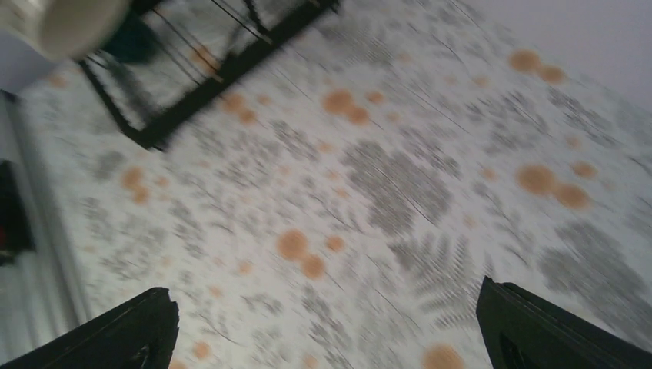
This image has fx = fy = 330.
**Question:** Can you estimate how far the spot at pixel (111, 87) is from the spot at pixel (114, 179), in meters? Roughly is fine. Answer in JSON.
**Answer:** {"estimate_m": 0.20}

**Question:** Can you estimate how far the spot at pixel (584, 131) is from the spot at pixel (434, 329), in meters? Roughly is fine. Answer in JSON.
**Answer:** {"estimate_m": 0.30}

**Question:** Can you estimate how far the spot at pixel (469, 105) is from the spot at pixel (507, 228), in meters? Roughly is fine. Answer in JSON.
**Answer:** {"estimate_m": 0.17}

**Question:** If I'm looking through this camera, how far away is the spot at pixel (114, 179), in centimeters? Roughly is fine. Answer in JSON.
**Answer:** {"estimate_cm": 52}

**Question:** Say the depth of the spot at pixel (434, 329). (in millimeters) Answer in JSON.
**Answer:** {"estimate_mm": 351}

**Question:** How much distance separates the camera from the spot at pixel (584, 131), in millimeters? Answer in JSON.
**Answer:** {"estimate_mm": 401}

